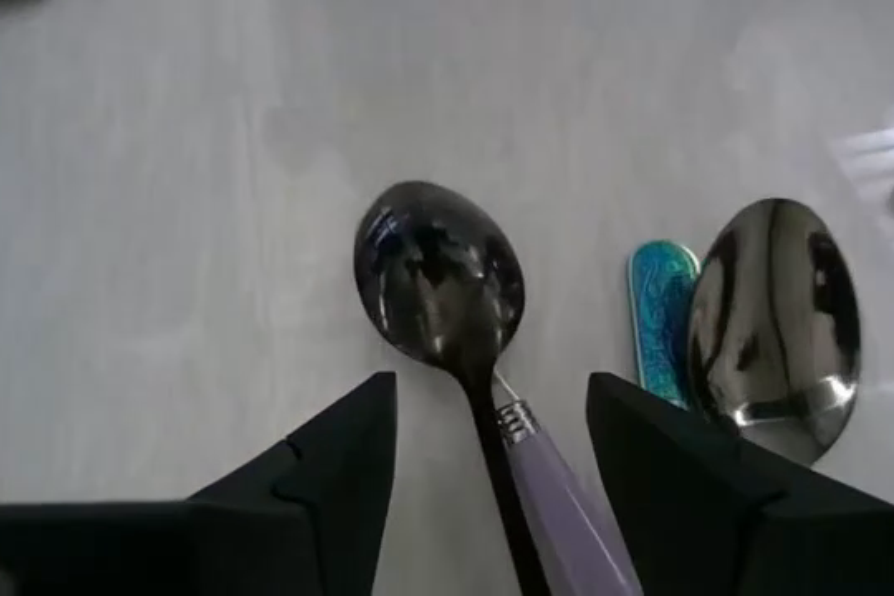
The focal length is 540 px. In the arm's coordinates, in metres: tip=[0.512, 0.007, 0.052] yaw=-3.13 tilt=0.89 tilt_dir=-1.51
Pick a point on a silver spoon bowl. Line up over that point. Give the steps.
Silver spoon bowl: pixel (775, 323)
Where the gripper would land: (490, 443)
Offset right in the picture ≈ 0.069 m
Offset up in the picture ≈ 0.022 m
Picture right, in the arm's axes = (cos(yaw), sin(yaw)) = (cos(-3.13), sin(-3.13)) = (-1.000, -0.012)
Picture up, in the arm's axes = (-sin(yaw), cos(yaw)) = (0.012, -1.000)
Move = offset right × picture right + offset up × picture up = 0.069 × (-1.000, -0.012) + 0.022 × (0.012, -1.000) = (-0.069, -0.023) m
Goal = tip + move = (0.512, 0.007) + (-0.069, -0.023) = (0.443, -0.016) m
Distance to move = √((-0.069)² + (-0.023)²) = 0.073 m
Already lined up (within 0.02 m)? 0.073 ≥ 0.02, so no
